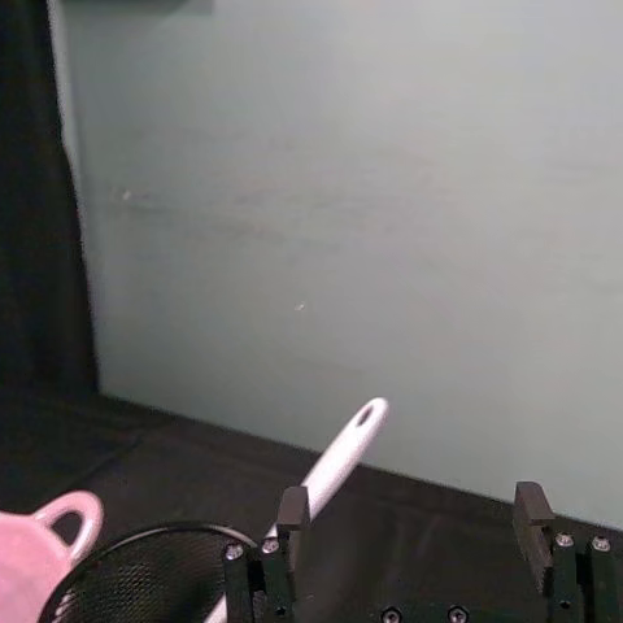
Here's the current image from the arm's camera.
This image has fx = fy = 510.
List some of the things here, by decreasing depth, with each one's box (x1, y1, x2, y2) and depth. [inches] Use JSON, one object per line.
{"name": "black mesh basket", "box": [39, 522, 254, 623], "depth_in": 9.6}
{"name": "white plastic utensil", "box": [205, 398, 388, 623], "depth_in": 8.5}

